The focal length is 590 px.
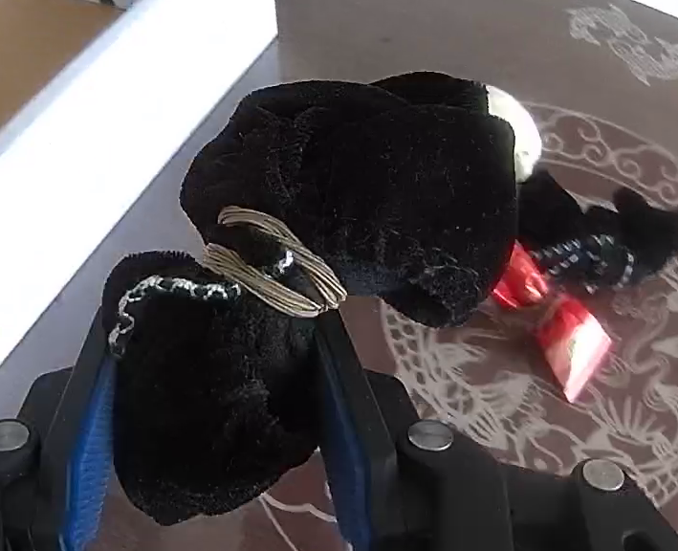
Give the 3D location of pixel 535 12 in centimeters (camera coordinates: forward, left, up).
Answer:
(43.8, -17.3, 20.6)

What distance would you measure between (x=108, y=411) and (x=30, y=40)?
17.66 inches

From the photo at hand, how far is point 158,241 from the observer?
0.320m

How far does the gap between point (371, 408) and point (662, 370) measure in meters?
0.262

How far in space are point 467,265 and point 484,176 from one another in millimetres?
17

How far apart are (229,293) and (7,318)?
23.1cm

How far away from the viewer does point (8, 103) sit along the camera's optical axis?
0.377 metres

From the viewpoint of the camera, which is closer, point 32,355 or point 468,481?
point 468,481

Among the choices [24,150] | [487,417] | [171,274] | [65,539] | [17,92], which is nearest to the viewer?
[65,539]

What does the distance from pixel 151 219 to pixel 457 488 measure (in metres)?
0.289

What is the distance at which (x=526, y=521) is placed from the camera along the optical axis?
0.075 m

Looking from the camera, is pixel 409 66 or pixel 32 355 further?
pixel 409 66

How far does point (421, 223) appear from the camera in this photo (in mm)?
105

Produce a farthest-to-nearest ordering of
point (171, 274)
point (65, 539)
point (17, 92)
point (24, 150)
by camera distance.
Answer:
point (17, 92), point (24, 150), point (171, 274), point (65, 539)

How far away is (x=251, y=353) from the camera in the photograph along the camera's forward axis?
0.324 feet

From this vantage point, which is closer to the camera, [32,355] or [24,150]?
[24,150]

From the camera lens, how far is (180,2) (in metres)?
0.296

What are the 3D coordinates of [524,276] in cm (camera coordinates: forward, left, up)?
(27.2, -8.9, -0.3)

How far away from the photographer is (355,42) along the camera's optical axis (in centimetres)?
41.4

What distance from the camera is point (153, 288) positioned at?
96 mm

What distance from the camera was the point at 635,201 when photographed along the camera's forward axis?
0.283 m

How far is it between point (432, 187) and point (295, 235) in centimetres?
2.7

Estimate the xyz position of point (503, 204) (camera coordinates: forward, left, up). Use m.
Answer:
(0.107, -0.031, 0.012)
